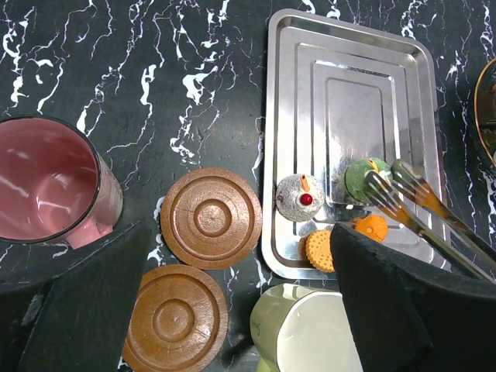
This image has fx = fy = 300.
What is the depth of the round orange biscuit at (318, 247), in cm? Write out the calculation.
Real span ~ 4.3 cm
Opposite edges: (317, 231), (321, 270)
Span in pixels = sqrt((321 - 317)**2 + (270 - 231)**2) = 39 px
Distance = focal length * real span / span in pixels = 300 * 4.3 / 39 = 33.1 cm
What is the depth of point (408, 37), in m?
0.460
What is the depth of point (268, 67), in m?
0.380
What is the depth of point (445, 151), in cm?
43.3
